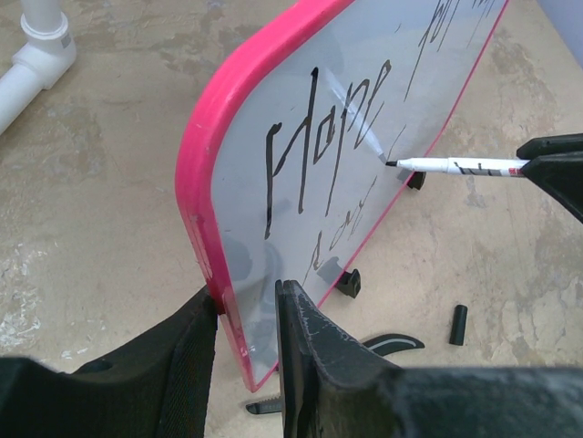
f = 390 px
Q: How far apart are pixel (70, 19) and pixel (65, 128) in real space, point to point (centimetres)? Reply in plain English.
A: Measured in 3D, the distance from pixel (70, 19) to pixel (65, 128) is 11.8 centimetres.
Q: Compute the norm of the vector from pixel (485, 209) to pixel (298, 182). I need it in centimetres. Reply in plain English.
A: The straight-line distance between pixel (485, 209) and pixel (298, 182) is 40.9 centimetres.
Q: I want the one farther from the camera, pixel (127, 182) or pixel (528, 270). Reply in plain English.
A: Given pixel (127, 182) and pixel (528, 270), the farther one from the lens is pixel (528, 270).
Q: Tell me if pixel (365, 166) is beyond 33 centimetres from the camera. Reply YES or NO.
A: NO
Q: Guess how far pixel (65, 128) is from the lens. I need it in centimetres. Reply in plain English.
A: The camera is separated from pixel (65, 128) by 32.6 centimetres.
